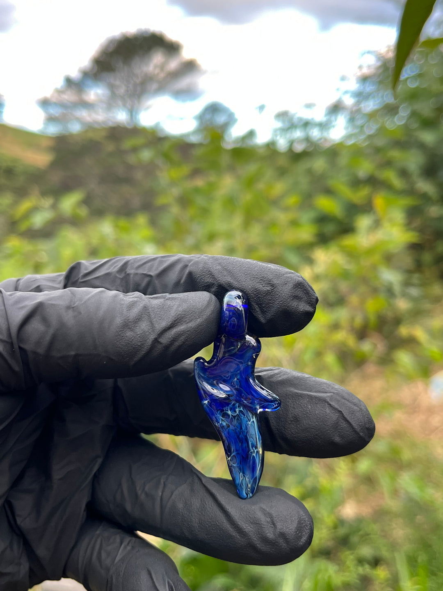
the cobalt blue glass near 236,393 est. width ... 18 mm
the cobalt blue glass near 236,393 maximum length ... 50 mm
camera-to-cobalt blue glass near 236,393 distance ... 123 mm
